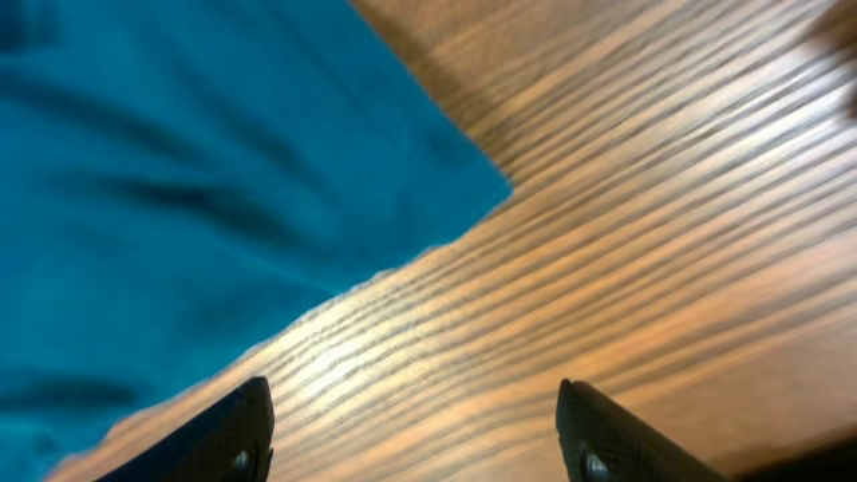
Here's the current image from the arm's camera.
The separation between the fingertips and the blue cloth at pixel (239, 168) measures 3.7 inches.
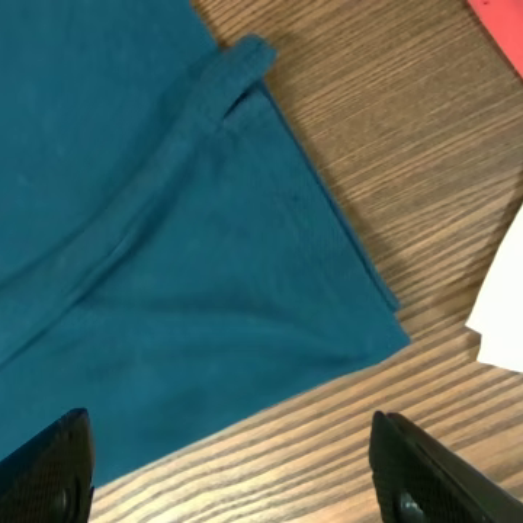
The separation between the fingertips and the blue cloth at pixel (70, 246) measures 8.0 inches.
